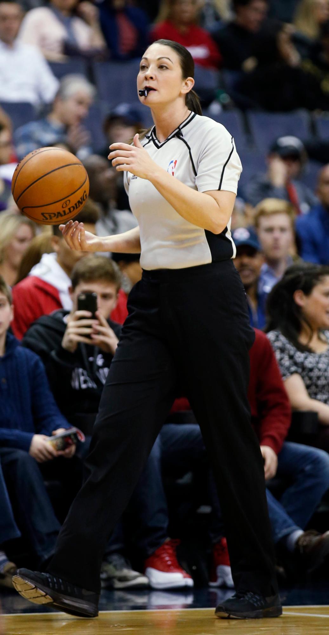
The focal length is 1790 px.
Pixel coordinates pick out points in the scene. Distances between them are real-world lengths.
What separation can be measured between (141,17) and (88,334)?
543 inches

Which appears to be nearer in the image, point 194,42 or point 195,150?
point 195,150

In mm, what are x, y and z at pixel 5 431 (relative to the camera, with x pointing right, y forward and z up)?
(-739, 8305, -529)

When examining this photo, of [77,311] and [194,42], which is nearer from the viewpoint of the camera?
[77,311]

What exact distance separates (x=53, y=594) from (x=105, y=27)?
16340mm

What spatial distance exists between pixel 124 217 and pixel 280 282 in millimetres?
3466

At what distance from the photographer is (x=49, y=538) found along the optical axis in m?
7.87

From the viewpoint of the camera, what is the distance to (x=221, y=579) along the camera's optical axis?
8.34 metres

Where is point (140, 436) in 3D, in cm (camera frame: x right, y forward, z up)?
(-8, 607, -40)

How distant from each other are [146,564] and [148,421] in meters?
2.19

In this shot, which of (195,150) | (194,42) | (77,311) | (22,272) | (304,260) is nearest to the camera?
(195,150)

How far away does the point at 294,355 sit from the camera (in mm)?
9789

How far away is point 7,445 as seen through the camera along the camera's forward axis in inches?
328

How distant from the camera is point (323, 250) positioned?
52.3 feet

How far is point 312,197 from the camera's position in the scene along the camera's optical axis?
60.6 feet

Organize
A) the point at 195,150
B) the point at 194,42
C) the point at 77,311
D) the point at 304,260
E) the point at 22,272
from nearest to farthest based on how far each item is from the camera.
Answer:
the point at 195,150 → the point at 77,311 → the point at 22,272 → the point at 304,260 → the point at 194,42

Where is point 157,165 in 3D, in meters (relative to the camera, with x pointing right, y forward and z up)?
(-0.02, 5.73, 0.49)

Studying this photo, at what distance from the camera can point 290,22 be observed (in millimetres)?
26625

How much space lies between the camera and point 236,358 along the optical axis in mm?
6156

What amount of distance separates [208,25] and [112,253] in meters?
13.8

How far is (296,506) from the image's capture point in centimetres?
901

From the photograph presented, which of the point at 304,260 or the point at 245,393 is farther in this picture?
the point at 304,260

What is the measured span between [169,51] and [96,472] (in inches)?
57.2
